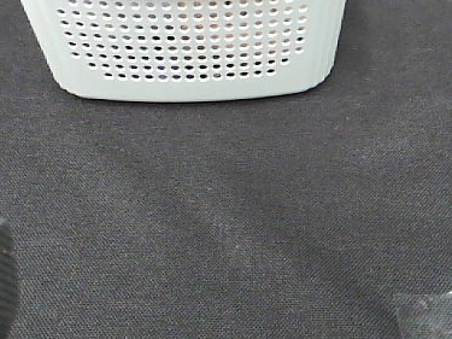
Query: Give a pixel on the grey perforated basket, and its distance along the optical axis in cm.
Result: [194, 46], 42.9 cm
